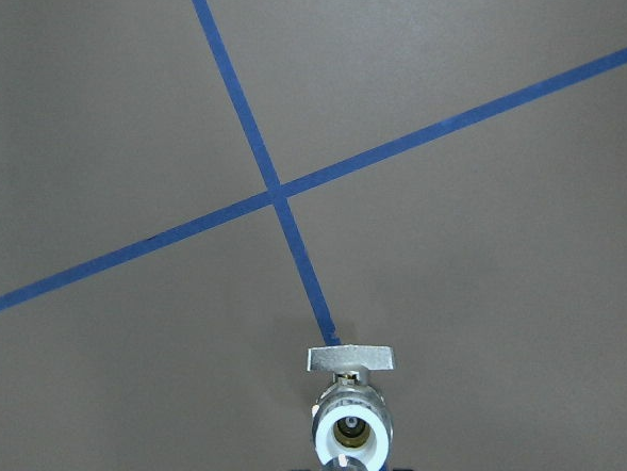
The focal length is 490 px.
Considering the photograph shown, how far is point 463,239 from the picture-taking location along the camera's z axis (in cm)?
32.4

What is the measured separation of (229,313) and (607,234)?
25.2 cm

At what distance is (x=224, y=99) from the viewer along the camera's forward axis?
0.350 meters

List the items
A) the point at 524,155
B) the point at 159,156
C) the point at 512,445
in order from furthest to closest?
the point at 159,156 → the point at 524,155 → the point at 512,445

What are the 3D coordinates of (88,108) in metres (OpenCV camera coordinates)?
(-0.165, -0.093, 0.358)

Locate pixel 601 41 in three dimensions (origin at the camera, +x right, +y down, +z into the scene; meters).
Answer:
(0.195, -0.132, 0.332)

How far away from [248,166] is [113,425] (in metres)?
0.197

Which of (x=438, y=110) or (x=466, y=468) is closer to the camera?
(x=466, y=468)

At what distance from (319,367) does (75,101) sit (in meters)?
0.263

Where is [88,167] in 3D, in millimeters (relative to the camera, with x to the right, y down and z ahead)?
(-162, -49, 352)

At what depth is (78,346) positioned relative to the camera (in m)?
0.337

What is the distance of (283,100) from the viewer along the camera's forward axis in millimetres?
346

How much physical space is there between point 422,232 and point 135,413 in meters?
0.226

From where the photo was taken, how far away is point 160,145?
34.9 centimetres

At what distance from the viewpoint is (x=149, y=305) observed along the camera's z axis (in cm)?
33.6

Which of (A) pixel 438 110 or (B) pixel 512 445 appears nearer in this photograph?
(B) pixel 512 445

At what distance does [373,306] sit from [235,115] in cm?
16.4

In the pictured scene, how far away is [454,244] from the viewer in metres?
0.324

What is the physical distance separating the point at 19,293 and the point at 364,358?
24.9cm

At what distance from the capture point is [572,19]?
0.335 metres

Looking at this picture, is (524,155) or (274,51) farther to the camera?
(274,51)

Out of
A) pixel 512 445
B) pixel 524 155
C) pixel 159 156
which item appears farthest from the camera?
pixel 159 156

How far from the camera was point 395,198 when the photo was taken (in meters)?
0.331
